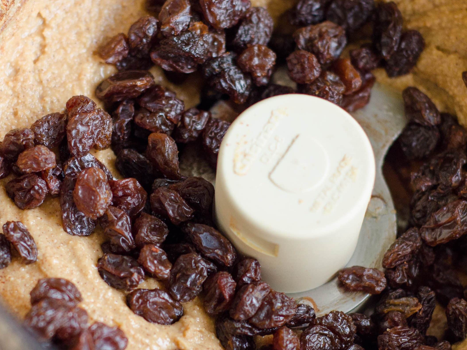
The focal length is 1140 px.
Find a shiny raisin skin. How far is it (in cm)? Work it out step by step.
Location: (154, 307)
Edges: (127, 296), (181, 315)
Size in pixels = sqrt((181 - 127)^2 + (315 - 296)^2) = 57 px
True size: about 1.4 cm
Distance = focal length * true size / size in pixels = 1140 * 1.4 / 57 = 28.0 cm
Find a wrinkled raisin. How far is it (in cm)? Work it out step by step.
Location: (72, 211)
Edges: (65, 177), (81, 236)
Size in pixels = sqrt((81 - 65)^2 + (236 - 177)^2) = 61 px
True size: about 1.5 cm
Distance = focal length * true size / size in pixels = 1140 * 1.5 / 61 = 28.0 cm
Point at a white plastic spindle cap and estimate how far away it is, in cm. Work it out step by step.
Location: (294, 188)
Edges: (294, 94), (295, 292)
Size in pixels = sqrt((295 - 294)^2 + (292 - 94)^2) = 198 px
True size: about 5.0 cm
Distance = focal length * true size / size in pixels = 1140 * 5.0 / 198 = 28.8 cm
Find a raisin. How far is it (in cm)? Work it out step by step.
Location: (56, 319)
Edges: (25, 317), (87, 321)
Size in pixels = sqrt((87 - 25)^2 + (321 - 317)^2) = 62 px
True size: about 1.4 cm
Distance = focal length * true size / size in pixels = 1140 * 1.4 / 62 = 25.7 cm
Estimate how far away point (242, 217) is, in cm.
28.5
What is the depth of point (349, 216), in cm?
28.2
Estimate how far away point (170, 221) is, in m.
0.301
